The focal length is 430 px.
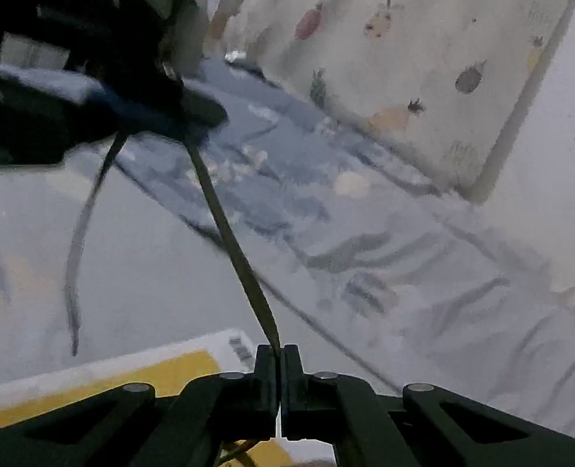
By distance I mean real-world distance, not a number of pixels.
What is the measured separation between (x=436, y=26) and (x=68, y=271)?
1295 mm

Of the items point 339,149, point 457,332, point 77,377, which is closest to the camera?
point 77,377

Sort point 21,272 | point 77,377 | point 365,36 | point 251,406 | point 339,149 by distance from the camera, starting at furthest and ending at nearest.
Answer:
point 365,36 → point 339,149 → point 21,272 → point 77,377 → point 251,406

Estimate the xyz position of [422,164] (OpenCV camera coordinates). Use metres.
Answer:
(0.396, -0.204, 1.233)

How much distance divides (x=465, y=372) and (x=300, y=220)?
0.388 metres

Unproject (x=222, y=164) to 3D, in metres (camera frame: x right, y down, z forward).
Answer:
(-0.132, -0.142, 0.884)

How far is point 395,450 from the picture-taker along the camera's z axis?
0.207 feet

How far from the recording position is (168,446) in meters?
0.063

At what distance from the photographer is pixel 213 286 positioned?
48.5cm

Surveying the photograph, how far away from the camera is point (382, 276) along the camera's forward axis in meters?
0.749

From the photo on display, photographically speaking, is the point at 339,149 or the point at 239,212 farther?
the point at 339,149

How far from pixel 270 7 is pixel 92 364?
1464mm

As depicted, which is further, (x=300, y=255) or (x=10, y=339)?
(x=300, y=255)

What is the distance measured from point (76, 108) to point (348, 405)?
0.489 ft

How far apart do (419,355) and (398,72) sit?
938 mm

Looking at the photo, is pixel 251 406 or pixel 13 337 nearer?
pixel 251 406

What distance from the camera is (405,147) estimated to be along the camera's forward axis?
1252mm

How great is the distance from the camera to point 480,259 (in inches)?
32.81

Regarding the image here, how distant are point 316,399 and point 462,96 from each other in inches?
50.93

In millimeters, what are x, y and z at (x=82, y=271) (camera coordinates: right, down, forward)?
(-181, 32, 358)

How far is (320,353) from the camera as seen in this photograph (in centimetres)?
48.8

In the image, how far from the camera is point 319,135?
1098 mm

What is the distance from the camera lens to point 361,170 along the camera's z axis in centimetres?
92.7
